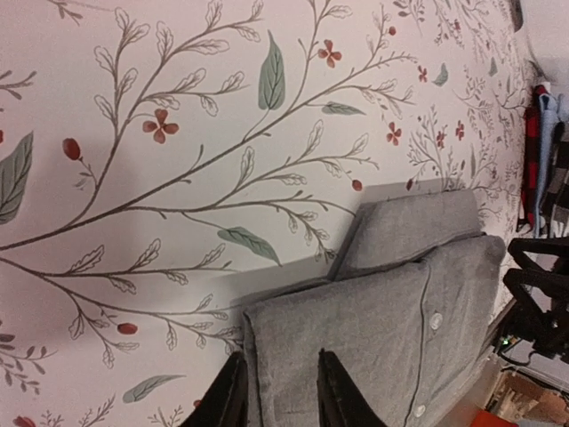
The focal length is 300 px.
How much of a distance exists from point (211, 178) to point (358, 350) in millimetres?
114

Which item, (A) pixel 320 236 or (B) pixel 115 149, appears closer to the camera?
(B) pixel 115 149

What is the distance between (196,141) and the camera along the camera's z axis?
10.8 cm

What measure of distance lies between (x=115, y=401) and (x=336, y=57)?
0.636 feet

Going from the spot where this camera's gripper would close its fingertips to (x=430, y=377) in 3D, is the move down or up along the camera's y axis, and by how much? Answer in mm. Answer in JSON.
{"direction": "down", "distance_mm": 80}

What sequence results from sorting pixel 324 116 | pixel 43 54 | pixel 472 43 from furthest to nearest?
pixel 472 43
pixel 324 116
pixel 43 54

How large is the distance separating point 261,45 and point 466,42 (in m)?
0.209

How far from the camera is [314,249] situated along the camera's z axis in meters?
0.148

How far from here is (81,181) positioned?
0.088 meters

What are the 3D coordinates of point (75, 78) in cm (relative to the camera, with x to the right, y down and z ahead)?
(-7.0, -4.4, 8.0)

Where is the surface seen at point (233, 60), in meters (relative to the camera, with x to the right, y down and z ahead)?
(-0.019, -0.059, 0.109)

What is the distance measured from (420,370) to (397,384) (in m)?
0.028

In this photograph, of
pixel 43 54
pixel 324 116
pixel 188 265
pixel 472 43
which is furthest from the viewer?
pixel 472 43

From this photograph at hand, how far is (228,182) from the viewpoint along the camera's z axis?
118mm

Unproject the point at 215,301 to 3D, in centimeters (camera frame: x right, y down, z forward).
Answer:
(-2.8, 3.9, 12.4)

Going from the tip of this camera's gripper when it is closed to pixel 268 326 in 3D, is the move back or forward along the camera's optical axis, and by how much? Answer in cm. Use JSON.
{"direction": "forward", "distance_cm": 2.5}

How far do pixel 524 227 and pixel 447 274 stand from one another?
11.90 inches

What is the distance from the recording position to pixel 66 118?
81mm

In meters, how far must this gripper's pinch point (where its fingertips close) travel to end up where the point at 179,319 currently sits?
0.049

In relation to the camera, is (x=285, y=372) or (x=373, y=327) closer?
(x=285, y=372)

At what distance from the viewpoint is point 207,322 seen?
0.123 meters

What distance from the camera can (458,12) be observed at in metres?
0.195

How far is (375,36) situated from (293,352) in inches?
6.68

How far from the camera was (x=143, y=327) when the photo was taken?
108 millimetres

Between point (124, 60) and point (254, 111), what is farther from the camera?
point (254, 111)

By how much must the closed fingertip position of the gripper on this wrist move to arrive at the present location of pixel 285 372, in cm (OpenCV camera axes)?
(0.1, 2.4, 3.3)

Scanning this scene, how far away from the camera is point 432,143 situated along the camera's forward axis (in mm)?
190
